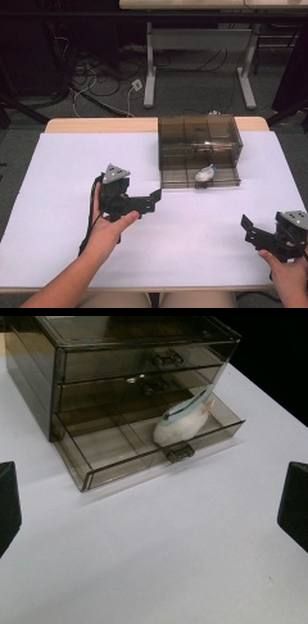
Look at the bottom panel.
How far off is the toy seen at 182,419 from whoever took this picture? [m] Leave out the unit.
0.287
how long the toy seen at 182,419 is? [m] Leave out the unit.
0.074
